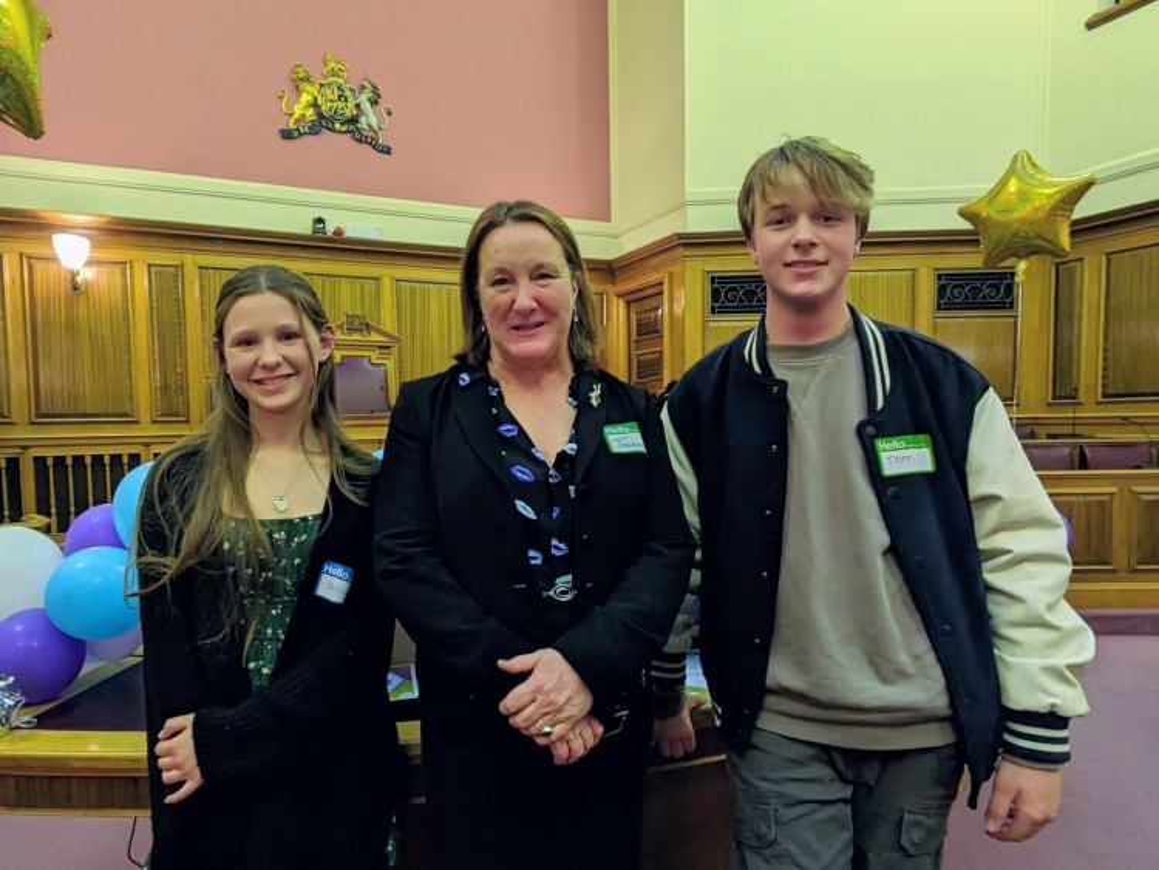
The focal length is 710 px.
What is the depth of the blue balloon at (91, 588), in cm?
167.1
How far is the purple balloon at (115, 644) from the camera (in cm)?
180.9
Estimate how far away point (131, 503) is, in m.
2.00
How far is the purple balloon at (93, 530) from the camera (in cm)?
210.7
